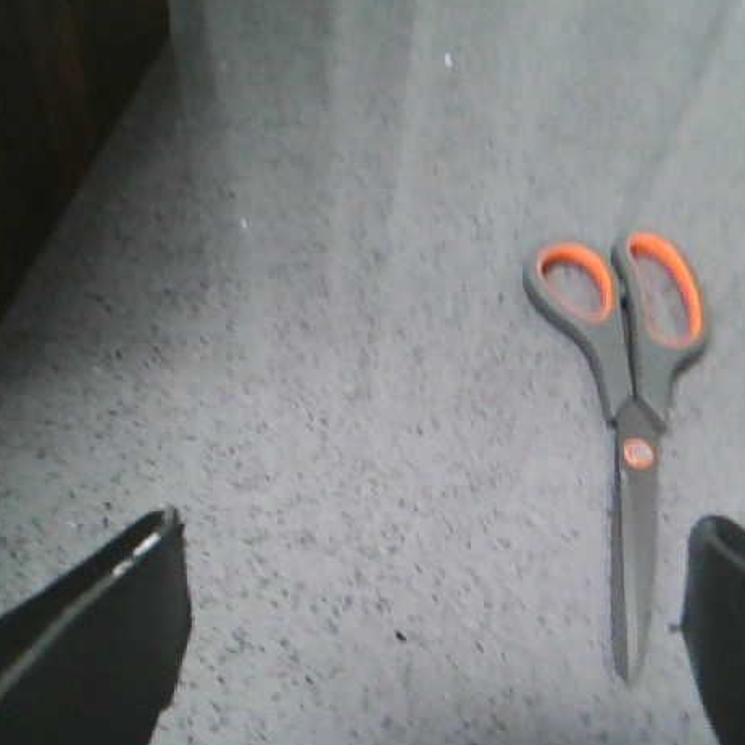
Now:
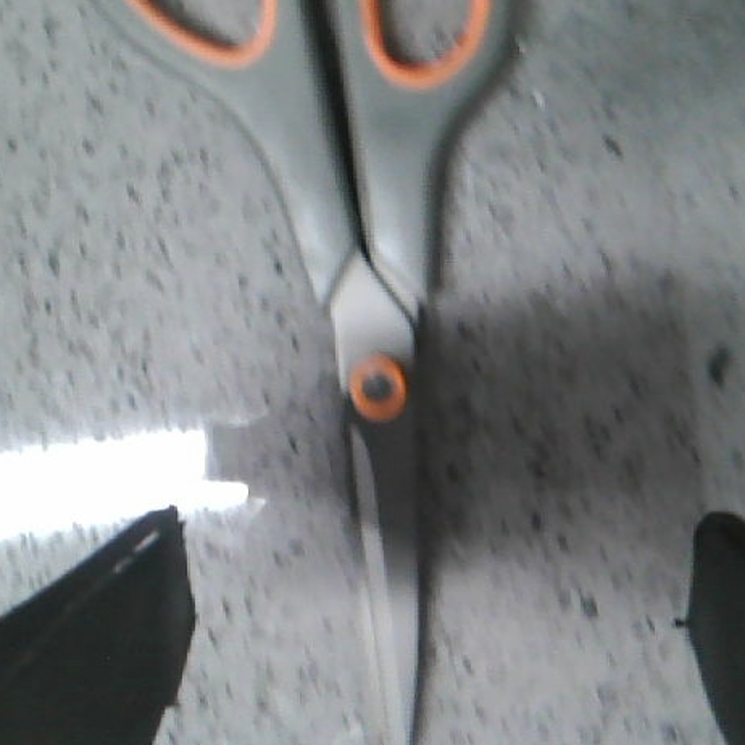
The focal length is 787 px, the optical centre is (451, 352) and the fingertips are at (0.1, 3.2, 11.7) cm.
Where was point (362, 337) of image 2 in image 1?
[631, 429]
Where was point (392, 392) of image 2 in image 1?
[645, 455]
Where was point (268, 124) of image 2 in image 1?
[600, 343]
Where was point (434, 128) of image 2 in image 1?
[673, 360]
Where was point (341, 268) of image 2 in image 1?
[624, 405]
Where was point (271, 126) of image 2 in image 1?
[602, 343]
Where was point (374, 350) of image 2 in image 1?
[637, 436]
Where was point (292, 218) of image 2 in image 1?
[605, 382]
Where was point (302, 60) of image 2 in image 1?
[618, 324]
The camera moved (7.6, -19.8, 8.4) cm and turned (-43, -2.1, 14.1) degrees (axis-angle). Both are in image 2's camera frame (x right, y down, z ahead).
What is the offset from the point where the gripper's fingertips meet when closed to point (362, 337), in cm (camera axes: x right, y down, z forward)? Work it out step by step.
In image 1: (631, 429)
Lens distortion: small
With the camera's turn undone = (631, 429) rotated by (43, 2.1, -14.1) degrees = (645, -320)
Parallax in y = -320 - 337 = -657 px
Pixels from centre = -320 - 352 = -672 px
Depth = (focal length * move down - pixels from centre * move ahead) / parallax = (787 * (-19.8) - (-672) * 8.4) / (-657) = (-15582.6 - (-5644.8)) / (-657) = -9937.8 / (-657) = 15.1 cm
Right of the camera = (x - centre x) * depth / focal length = (362 - 451) * 15.1 / 787 = -1.7 cm
Down from the camera = (y - centre y) * depth / focal length = (337 - 352) * 15.1 / 787 = -0.3 cm
From the fingertips = (right, down, depth) - fingertips = (-1.7, -0.3, 15.1) - (0.1, 3.2, 11.7) = (-1.8, -3.5, 3.4) cm
Is that point where the fingertips would close? no
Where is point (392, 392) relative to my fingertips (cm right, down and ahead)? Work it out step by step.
In image 1: (645, 455)
Lens distortion: small
With the camera's turn undone = (645, 455) rotated by (43, 2.1, -14.1) degrees = (665, -284)
Parallax in y = -284 - 392 = -676 px
Pixels from centre = -284 - 352 = -636 px
Depth = (focal length * move down - pixels from centre * move ahead) / parallax = (787 * (-19.8) - (-636) * 8.4) / (-676) = (-15582.6 - (-5342.4)) / (-676) = -10240.2 / (-676) = 15.1 cm
Right of the camera = (x - centre x) * depth / focal length = (392 - 451) * 15.1 / 787 = -1.1 cm
Down from the camera = (y - centre y) * depth / focal length = (392 - 352) * 15.1 / 787 = 0.8 cm
From the fingertips = (right, down, depth) - fingertips = (-1.1, 0.8, 15.1) - (0.1, 3.2, 11.7) = (-1.2, -2.4, 3.4) cm
Is that point where the fingertips would close? no
